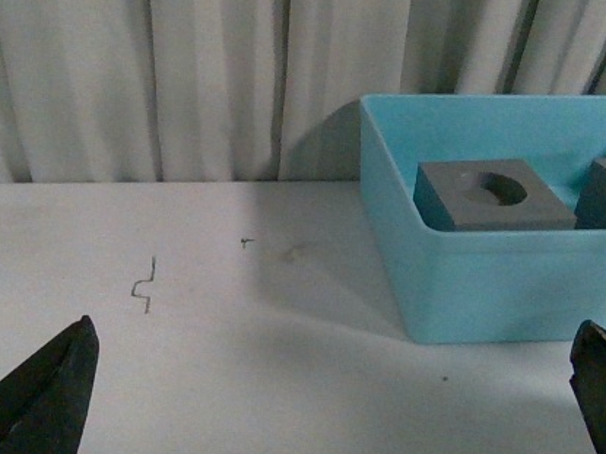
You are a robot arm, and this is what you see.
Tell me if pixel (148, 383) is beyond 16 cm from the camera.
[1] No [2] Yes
2
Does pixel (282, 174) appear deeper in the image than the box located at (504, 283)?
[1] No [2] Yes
2
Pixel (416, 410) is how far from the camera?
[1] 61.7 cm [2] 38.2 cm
2
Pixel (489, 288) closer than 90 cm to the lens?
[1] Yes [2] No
1
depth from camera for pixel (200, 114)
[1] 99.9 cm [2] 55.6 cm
2
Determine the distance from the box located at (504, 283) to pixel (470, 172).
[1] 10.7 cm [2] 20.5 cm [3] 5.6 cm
1
